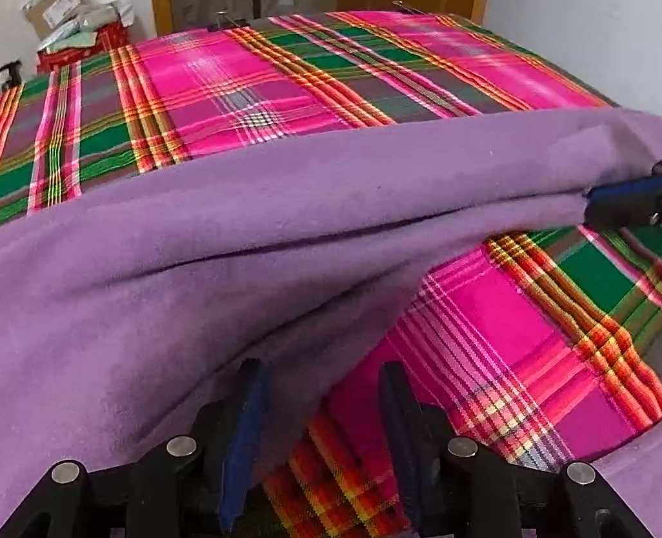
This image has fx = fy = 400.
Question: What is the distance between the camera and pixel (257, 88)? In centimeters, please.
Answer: Around 27.2 cm.

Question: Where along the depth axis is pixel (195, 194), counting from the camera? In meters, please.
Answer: Around 0.157 m.

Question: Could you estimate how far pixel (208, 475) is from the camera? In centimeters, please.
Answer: Around 7.0 cm.

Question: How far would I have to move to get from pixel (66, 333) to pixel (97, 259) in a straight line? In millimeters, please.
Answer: Around 31 mm.

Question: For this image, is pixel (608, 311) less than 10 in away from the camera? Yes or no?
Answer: Yes.

